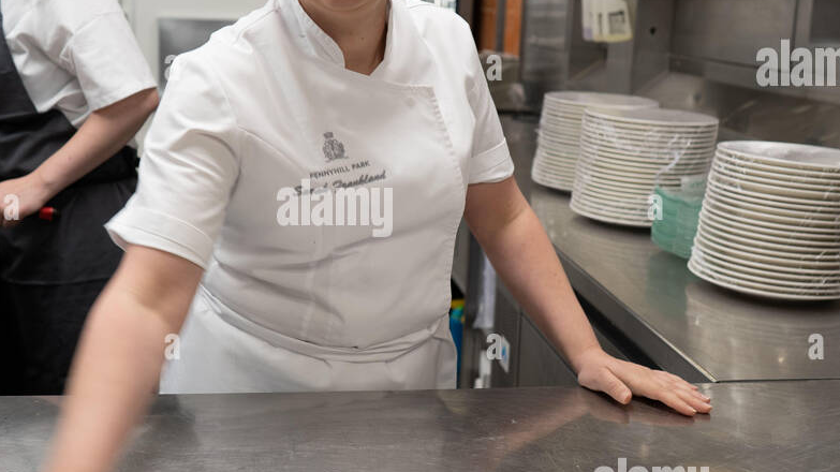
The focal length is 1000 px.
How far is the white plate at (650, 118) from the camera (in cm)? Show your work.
Opposite edges: (583, 115), (718, 120)
Real size ≈ 30.4 cm
Apparent size = √((718 − 583)² + (120 − 115)²) = 135 px
Depth = focal length × real size ÷ apparent size = 1000 × 30.4 ÷ 135 = 225.2 cm
